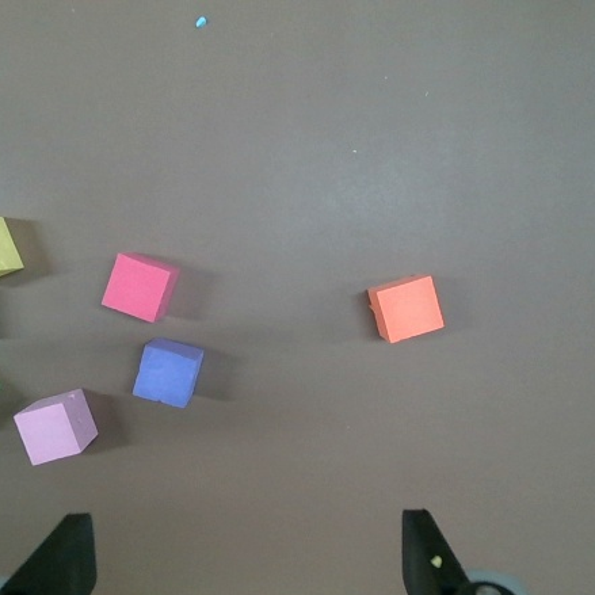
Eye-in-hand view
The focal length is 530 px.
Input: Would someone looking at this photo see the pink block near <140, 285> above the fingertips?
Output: Yes.
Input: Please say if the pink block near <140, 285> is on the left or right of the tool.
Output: Left.
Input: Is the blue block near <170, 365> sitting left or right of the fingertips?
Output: Left.
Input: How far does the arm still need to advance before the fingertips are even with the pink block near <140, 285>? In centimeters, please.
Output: 41.2 cm.
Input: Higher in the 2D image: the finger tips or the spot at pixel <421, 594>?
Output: The finger tips.
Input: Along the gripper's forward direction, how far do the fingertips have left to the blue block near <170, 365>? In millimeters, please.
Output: 416 mm.
